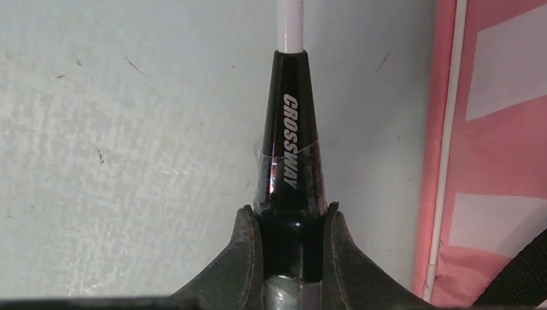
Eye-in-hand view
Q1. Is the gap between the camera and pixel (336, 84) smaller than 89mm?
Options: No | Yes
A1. No

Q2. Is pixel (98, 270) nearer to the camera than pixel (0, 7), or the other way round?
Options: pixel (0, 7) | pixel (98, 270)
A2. pixel (0, 7)

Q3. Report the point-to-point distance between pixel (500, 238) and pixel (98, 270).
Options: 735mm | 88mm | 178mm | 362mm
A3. 178mm

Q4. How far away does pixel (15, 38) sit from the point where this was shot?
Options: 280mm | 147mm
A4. 147mm

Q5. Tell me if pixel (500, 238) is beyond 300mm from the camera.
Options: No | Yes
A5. No

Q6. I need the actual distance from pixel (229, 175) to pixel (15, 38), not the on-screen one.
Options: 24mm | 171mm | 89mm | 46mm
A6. 89mm

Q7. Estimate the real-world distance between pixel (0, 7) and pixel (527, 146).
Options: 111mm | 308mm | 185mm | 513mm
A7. 185mm

